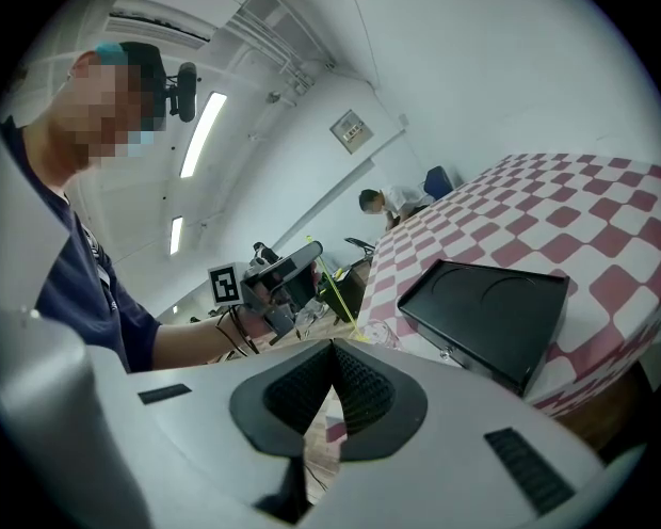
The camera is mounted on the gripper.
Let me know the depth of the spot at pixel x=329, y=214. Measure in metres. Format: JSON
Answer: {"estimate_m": 2.92}
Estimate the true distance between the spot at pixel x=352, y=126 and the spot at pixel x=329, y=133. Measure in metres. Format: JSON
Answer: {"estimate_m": 0.38}
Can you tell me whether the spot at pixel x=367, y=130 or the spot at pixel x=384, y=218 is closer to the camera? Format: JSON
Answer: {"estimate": "spot at pixel x=367, y=130"}
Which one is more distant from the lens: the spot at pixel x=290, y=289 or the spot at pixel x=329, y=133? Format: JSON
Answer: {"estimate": "spot at pixel x=329, y=133"}
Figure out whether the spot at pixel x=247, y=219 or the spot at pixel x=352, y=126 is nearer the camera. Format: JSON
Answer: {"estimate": "spot at pixel x=352, y=126"}
